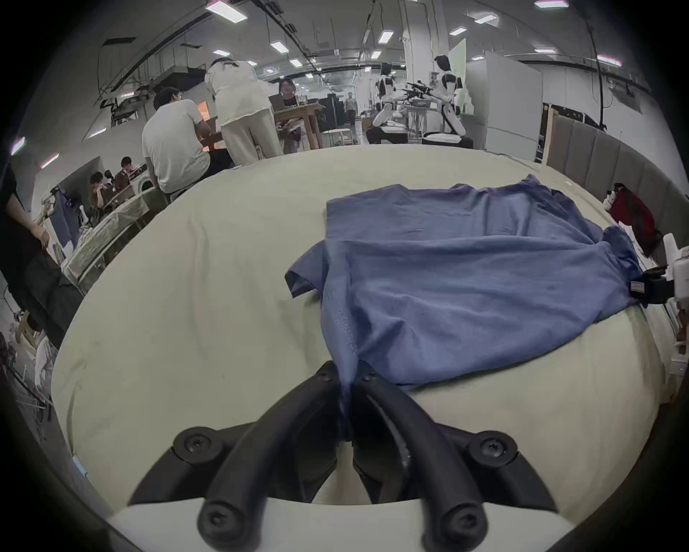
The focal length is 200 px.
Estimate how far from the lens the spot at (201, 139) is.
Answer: 43.5 inches.
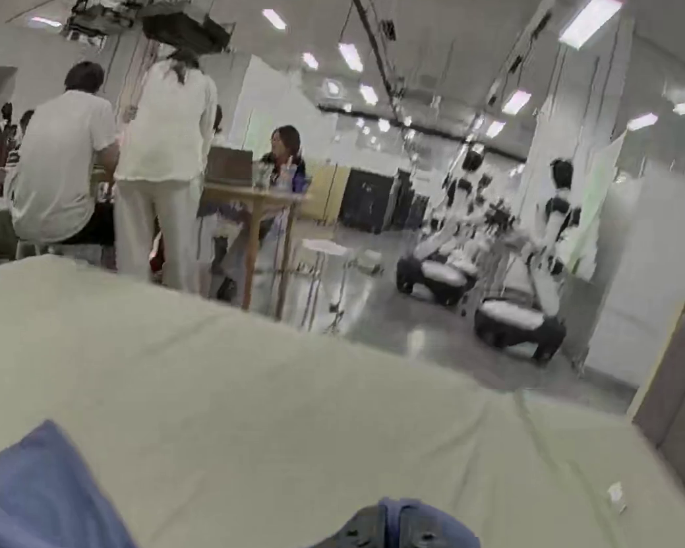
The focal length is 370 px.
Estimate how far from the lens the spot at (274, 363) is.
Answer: 28.6 inches.
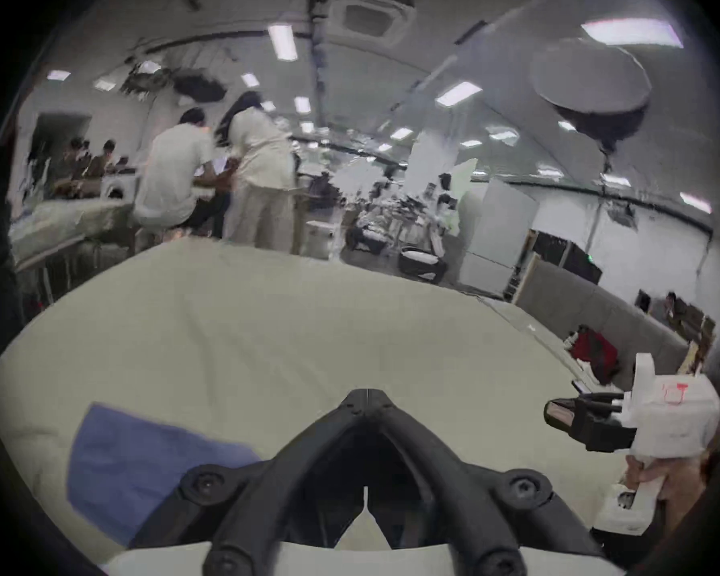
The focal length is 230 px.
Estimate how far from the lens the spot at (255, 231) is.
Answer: 53.9 inches.
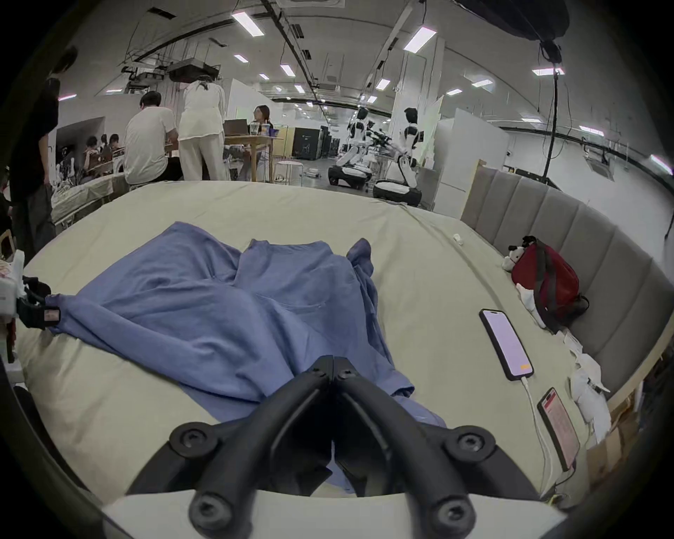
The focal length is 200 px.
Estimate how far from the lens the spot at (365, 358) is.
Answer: 7.8 inches.
